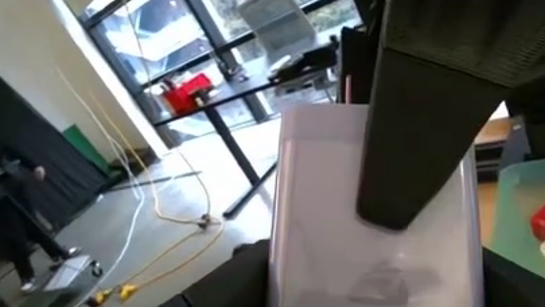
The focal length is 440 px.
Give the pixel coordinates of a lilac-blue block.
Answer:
[376, 276]

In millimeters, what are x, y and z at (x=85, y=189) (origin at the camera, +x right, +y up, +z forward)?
(-2170, -430, 5377)

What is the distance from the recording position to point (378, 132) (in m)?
0.088

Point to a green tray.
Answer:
(524, 209)

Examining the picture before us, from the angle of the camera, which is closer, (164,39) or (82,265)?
(82,265)

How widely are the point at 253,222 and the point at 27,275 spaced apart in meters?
2.099

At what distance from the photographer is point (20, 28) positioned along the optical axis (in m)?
5.059

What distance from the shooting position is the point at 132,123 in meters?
5.514

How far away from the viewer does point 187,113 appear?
2770mm

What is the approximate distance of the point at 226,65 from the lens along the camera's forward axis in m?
4.444

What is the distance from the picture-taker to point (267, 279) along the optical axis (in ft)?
0.301

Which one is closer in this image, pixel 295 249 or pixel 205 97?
pixel 295 249

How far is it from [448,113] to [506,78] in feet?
0.044

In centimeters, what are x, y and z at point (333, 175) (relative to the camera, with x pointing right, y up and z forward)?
(1.4, -0.5, 9.6)

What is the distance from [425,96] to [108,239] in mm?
4286

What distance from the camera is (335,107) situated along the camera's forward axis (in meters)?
0.102

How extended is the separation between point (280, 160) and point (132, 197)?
4.957m

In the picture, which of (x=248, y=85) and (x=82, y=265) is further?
(x=82, y=265)

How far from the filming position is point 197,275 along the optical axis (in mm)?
2638
